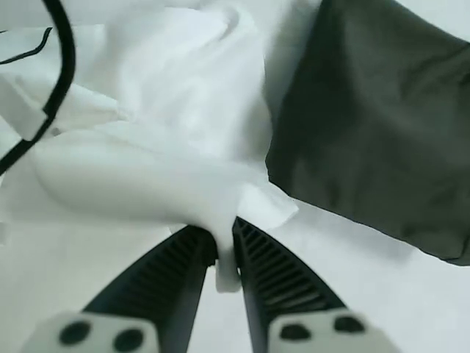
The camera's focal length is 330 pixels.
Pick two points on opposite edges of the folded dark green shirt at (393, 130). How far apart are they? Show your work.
True size ≈ 14.3 cm
Edges: (359, 223), (433, 25)
Apparent size = √((433 − 359)² + (223 − 25)²) = 211 px
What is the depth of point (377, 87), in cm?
20.4
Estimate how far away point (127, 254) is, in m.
0.216
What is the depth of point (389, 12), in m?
0.218
